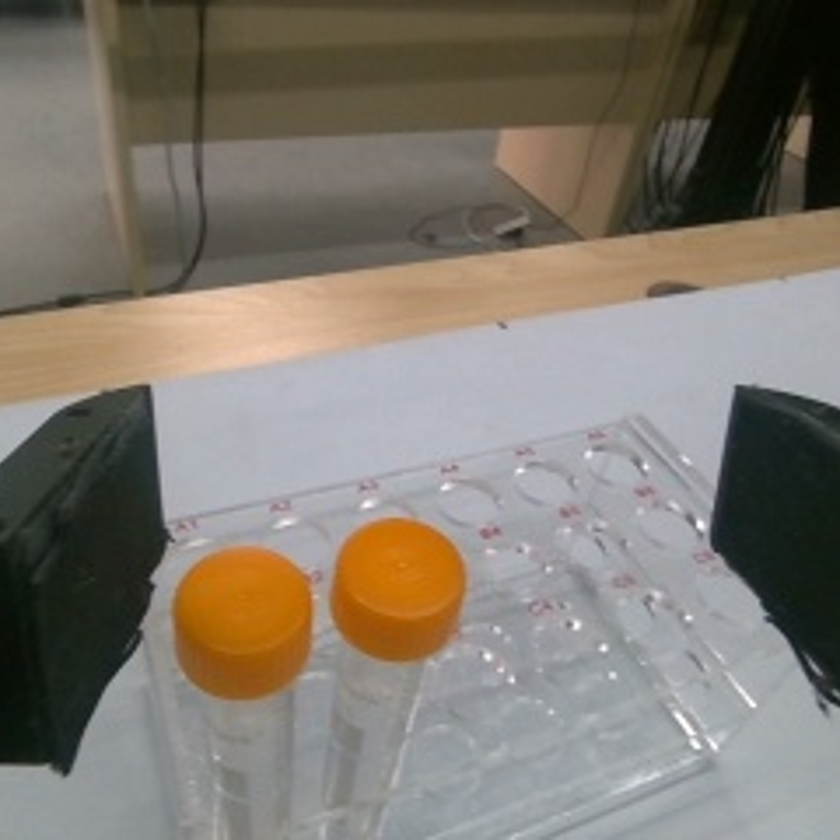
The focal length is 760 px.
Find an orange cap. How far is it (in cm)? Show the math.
Location: (243, 603)
Edges: (241, 547), (241, 698)
Size in the image = 698 − 547 = 151 px
True size ≈ 2.2 cm
Distance from the camera = focal length × true size / size in the image = 760 × 2.2 / 151 = 11.1 cm
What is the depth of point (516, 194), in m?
2.175
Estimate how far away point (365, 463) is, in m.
0.309
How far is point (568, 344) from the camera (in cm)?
38.7
